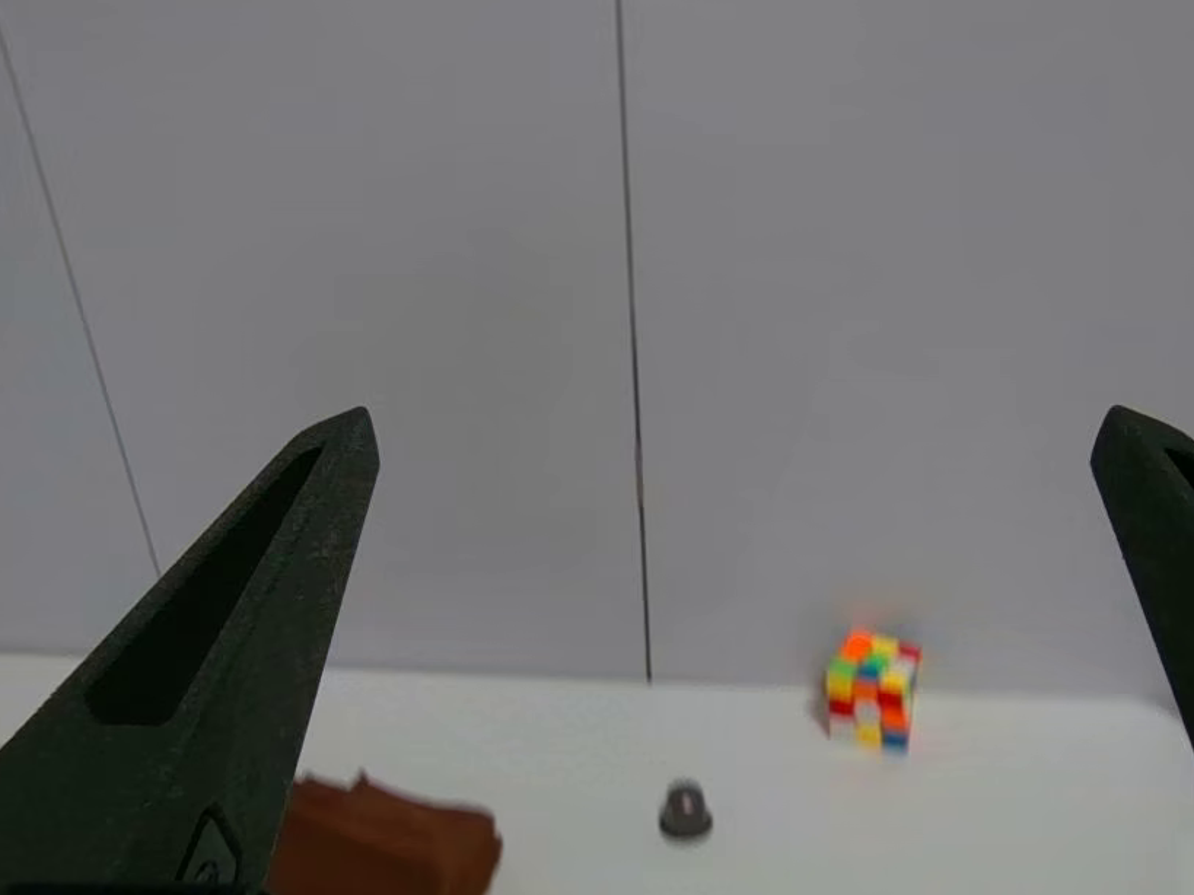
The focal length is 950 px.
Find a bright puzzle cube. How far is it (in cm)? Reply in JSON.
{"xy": [872, 671], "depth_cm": 68.2}
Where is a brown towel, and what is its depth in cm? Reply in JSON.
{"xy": [387, 860], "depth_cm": 54.8}
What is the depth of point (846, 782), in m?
0.66
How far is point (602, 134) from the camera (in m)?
0.58
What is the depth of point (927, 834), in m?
0.61
